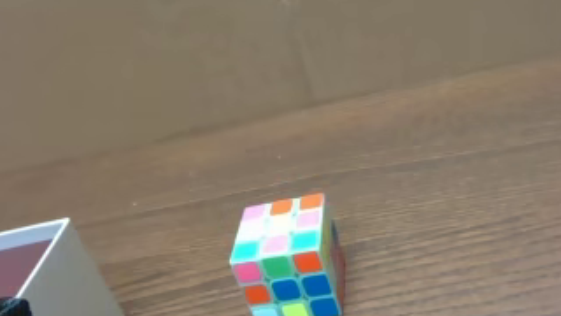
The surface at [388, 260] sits 38.6 cm from the camera.
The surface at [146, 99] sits 66.7 cm from the camera.
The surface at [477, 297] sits 33.4 cm from the camera.
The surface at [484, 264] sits 35.5 cm from the camera.
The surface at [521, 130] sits 46.9 cm from the camera.
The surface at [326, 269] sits 33.8 cm from the camera.
